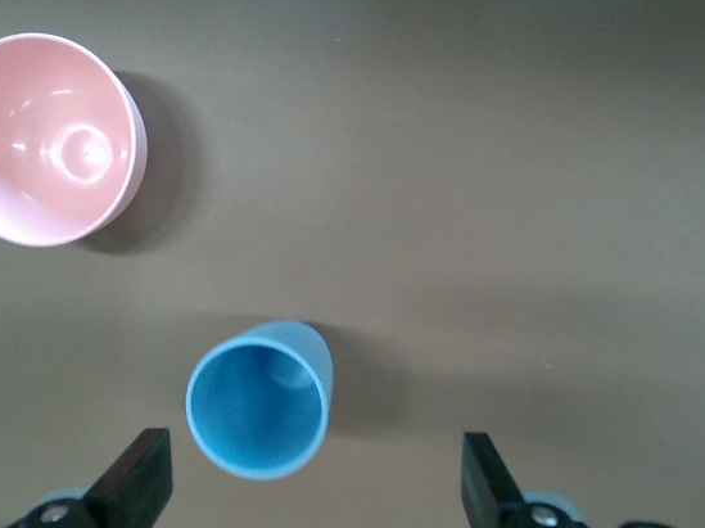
Tell me how far into the scene the point at (x=677, y=429) sits, measured from the camera. Tell me briefly. 14.2 inches or so.
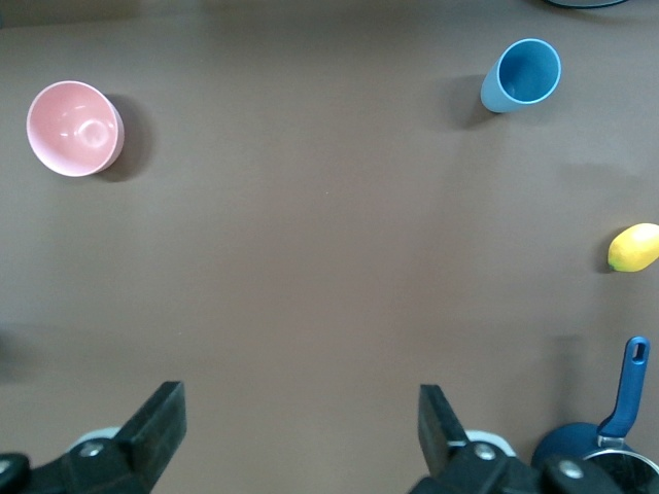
Tell me how far into the scene the point at (x=206, y=279) sits, measured from the camera. Tell me briefly. 25.5 inches or so.
